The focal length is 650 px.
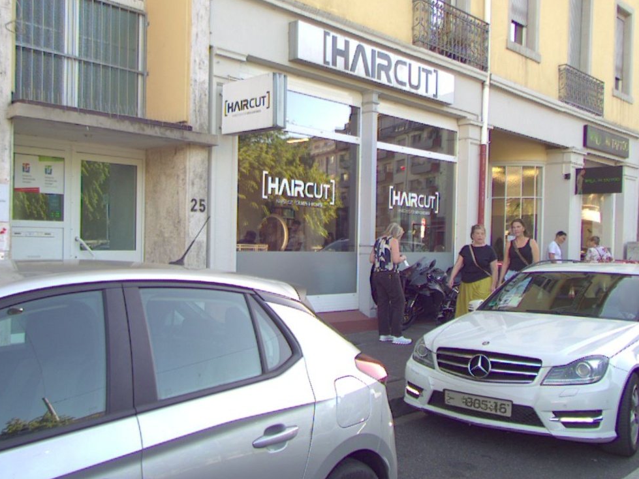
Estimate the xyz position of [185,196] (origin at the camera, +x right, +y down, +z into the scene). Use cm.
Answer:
(-162, -49, 761)

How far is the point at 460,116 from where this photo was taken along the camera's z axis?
12634 mm

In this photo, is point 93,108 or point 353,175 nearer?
point 93,108

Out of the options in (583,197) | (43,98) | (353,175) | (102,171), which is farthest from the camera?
(583,197)

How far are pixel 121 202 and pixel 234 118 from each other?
202cm

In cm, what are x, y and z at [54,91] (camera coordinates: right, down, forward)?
(-304, -164, 710)

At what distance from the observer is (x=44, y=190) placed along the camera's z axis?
23.2ft

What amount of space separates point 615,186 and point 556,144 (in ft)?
5.20

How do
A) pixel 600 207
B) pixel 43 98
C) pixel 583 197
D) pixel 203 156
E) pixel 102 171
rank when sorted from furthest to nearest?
pixel 600 207 → pixel 583 197 → pixel 102 171 → pixel 203 156 → pixel 43 98

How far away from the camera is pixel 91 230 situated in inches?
358

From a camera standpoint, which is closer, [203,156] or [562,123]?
[203,156]

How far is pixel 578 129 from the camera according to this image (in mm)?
16277

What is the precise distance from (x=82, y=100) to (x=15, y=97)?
2.85 feet

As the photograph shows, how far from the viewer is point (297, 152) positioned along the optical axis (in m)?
16.3

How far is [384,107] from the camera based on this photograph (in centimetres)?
1085

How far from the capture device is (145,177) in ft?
26.6

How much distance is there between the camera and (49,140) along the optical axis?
709 cm

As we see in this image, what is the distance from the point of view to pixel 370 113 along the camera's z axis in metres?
10.3

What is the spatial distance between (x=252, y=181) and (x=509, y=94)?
5.79 metres

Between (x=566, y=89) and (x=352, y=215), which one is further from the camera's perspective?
(x=566, y=89)

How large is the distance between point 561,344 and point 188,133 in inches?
172

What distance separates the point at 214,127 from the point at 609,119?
1278 cm

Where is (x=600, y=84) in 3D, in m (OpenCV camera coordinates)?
(6.74, -3.64, 17.08)
